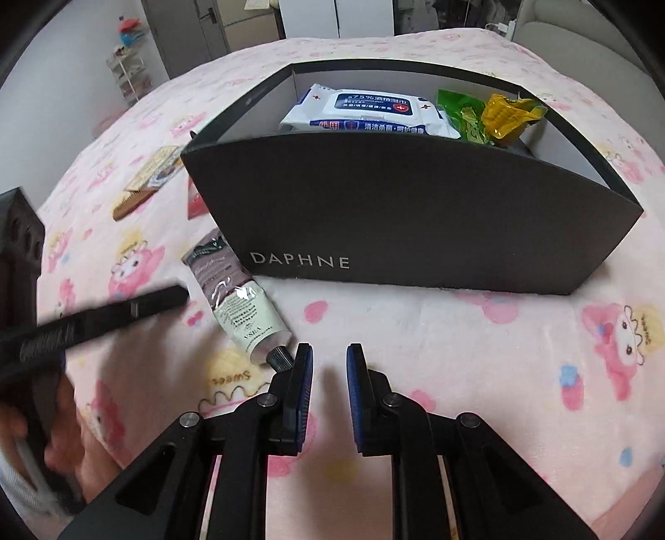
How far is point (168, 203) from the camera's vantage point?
24.5 cm

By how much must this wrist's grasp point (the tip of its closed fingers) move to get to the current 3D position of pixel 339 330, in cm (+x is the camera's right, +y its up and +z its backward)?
(0.6, 0.7, -3.2)

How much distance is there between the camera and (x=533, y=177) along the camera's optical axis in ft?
0.269

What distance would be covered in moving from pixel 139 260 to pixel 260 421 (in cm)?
23.2

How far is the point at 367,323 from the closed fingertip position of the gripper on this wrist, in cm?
4.2

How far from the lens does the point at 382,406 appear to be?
0.076 meters

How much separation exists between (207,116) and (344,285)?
434 mm

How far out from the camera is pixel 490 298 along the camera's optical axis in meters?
0.159

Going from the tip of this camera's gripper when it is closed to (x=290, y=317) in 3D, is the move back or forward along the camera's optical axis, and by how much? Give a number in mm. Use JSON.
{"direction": "forward", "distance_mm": 41}

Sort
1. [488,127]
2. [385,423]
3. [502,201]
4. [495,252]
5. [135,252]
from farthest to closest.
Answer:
[135,252], [488,127], [495,252], [502,201], [385,423]

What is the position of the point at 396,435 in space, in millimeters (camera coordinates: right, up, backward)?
(20, -46, -65)

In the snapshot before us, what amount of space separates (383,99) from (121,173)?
44.1cm

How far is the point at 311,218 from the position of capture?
0.447ft

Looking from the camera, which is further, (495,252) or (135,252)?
(135,252)

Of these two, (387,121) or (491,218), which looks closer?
(491,218)

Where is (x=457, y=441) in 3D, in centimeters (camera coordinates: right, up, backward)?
(3.7, -4.6, -5.7)

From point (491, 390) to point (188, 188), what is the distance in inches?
13.32

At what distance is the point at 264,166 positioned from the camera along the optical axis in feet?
0.356

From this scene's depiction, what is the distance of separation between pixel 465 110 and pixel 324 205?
0.247m

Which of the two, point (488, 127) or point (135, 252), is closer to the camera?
point (488, 127)

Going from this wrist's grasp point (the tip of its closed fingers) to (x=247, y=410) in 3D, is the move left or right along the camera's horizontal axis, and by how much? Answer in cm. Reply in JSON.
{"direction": "left", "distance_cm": 2.7}

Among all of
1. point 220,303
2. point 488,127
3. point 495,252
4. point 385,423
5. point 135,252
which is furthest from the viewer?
point 135,252

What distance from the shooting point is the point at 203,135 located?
11.8 centimetres

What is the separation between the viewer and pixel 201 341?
164 mm

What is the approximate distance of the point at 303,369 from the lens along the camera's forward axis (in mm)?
99

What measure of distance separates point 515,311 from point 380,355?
0.347ft

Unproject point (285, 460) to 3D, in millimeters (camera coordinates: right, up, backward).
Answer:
(-24, -101, -120)
